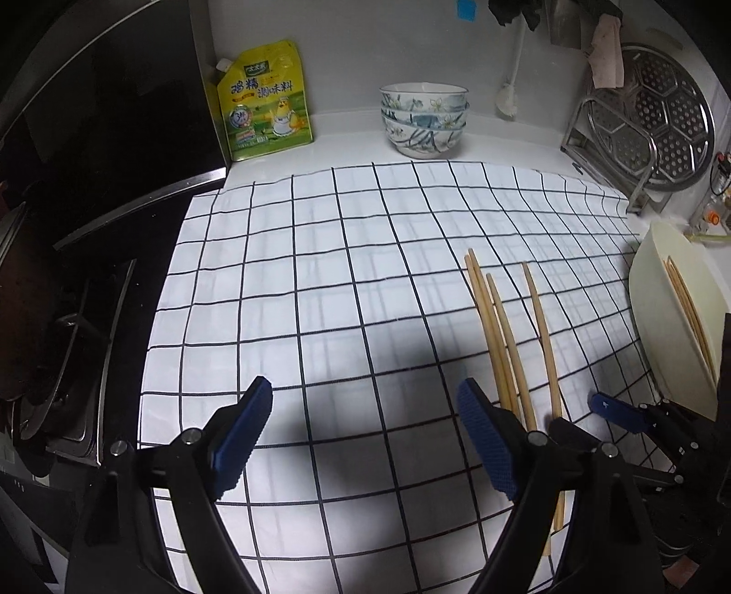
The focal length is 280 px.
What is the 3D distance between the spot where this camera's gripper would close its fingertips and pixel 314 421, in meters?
0.063

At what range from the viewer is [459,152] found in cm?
36.6

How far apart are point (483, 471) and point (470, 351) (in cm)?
8.9

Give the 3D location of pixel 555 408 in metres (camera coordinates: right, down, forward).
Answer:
(0.146, 0.078, 0.167)

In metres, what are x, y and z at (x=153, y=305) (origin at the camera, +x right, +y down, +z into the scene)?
(-0.205, -0.001, 0.216)

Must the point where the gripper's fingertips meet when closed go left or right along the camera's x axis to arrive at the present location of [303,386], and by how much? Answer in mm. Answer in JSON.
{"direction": "left", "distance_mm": 41}

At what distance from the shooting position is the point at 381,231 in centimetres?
25.9

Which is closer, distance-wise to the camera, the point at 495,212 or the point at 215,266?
the point at 215,266

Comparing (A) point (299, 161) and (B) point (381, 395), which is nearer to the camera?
(B) point (381, 395)

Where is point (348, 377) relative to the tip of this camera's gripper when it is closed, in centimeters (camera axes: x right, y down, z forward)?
(-1.1, 1.3, 5.5)

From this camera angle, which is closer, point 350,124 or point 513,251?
point 513,251

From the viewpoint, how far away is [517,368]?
0.186m

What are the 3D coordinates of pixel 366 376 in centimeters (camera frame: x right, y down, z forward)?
(0.1, 4.7, 18.6)

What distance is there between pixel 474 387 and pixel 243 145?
42.5cm

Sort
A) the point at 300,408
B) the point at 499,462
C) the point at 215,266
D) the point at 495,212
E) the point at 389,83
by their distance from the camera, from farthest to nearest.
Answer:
1. the point at 389,83
2. the point at 495,212
3. the point at 215,266
4. the point at 300,408
5. the point at 499,462

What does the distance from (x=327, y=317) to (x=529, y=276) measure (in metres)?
0.192

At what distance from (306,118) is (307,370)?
363mm

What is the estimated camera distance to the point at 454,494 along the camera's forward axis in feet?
0.466

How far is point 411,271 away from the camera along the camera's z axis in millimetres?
235

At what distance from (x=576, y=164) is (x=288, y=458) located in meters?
0.685

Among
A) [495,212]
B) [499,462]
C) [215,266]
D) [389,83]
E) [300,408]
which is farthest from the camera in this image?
[389,83]

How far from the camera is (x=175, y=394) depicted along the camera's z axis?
0.165 m

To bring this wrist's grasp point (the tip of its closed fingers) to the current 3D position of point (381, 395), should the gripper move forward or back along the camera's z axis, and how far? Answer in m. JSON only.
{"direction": "forward", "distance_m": 0.049}

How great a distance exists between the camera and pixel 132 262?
24.6cm

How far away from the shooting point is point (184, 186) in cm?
32.0

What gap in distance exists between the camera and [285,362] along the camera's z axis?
19.0 cm

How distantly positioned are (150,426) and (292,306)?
0.150 m
